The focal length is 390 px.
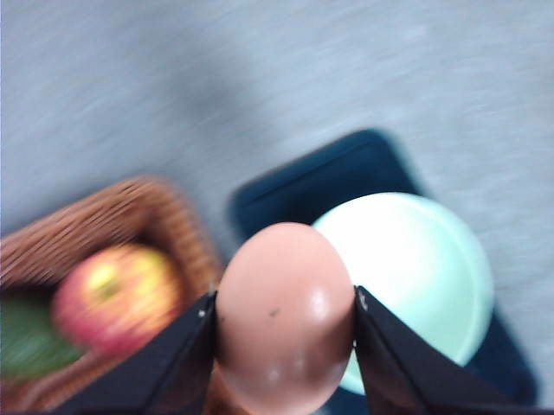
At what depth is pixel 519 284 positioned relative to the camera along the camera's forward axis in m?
0.346

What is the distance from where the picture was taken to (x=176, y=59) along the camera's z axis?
0.383 meters

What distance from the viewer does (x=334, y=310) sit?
10.8cm

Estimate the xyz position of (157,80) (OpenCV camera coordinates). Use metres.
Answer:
(-0.125, -0.120, 0.376)

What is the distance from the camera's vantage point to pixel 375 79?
387mm

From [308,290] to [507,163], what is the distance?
339mm

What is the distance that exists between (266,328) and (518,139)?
368 mm

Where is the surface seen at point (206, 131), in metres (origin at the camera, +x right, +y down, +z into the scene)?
(-0.076, -0.070, 0.365)

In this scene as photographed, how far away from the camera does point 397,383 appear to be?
0.082m

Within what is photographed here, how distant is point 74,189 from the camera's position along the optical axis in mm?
343

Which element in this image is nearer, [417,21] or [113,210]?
[113,210]

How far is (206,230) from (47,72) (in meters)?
0.218

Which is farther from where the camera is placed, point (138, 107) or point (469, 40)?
point (469, 40)

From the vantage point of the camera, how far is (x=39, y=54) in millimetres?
378

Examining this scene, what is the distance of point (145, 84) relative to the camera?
375 mm

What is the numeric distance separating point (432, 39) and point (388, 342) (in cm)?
38.9

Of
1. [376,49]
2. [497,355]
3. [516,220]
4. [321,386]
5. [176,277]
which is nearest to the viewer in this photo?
[321,386]

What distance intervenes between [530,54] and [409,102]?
141 mm

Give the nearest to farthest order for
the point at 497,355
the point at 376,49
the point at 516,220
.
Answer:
1. the point at 497,355
2. the point at 516,220
3. the point at 376,49

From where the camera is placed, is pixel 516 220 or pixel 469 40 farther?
pixel 469 40

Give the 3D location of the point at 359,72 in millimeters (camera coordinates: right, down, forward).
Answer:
(70, -133, 388)

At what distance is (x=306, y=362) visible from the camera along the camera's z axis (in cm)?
10.5

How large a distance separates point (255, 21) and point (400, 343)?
14.99 inches
